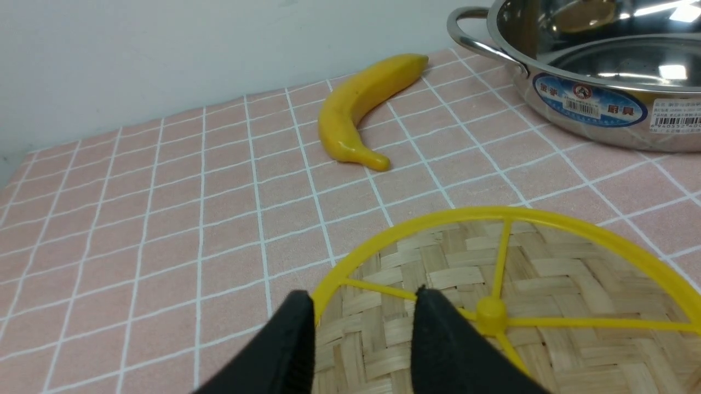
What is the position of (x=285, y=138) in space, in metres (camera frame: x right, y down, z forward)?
(-0.065, -0.062, 0.472)

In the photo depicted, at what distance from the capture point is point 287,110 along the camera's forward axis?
0.515 m

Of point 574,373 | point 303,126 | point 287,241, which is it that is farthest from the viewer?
point 303,126

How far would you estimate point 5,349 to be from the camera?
326 millimetres

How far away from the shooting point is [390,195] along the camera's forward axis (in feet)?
1.237

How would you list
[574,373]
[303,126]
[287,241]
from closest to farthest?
[574,373]
[287,241]
[303,126]

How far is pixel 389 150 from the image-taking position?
16.66 inches

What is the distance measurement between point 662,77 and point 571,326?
306 mm

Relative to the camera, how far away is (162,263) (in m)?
0.364

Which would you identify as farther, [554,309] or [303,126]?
[303,126]

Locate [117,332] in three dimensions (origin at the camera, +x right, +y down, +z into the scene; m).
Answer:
(-0.151, 0.083, 0.320)

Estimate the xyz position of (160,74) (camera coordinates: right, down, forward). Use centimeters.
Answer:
(-20.5, -13.7, 52.8)

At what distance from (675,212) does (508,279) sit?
13.4cm

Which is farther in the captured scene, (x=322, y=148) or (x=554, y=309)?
(x=322, y=148)

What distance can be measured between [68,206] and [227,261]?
196 millimetres

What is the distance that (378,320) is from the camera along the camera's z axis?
25.9 centimetres

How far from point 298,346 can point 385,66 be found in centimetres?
43.9

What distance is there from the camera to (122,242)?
0.392 metres

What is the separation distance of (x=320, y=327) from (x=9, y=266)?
28.5 centimetres

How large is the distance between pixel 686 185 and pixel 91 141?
1.805 feet

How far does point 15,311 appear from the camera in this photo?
35.3cm

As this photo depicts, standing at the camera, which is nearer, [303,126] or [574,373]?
[574,373]

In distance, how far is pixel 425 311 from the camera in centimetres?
10.3
